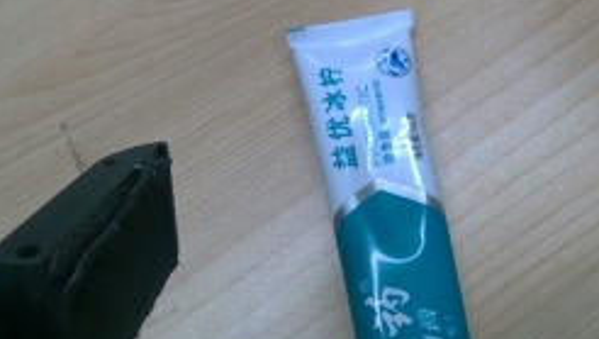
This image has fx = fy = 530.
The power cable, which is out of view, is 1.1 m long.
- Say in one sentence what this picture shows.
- A white and teal tube with Chinese lettering lies on a light wood-grain surface, with a black gripper finger at the left edge.
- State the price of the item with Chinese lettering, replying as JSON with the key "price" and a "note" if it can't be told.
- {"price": null, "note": "The price can't be told from the photo."}
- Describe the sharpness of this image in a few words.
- Slightly soft and grainy
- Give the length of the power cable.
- 1.1 m
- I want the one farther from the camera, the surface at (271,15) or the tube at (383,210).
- Of the surface at (271,15) and the tube at (383,210), the more distant from the viewpoint is the surface at (271,15).
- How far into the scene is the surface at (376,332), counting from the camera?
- The surface at (376,332) appears at a camera distance of 14.9 cm.
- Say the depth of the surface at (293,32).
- The estimated depth of the surface at (293,32) from the camera is 19.2 cm.
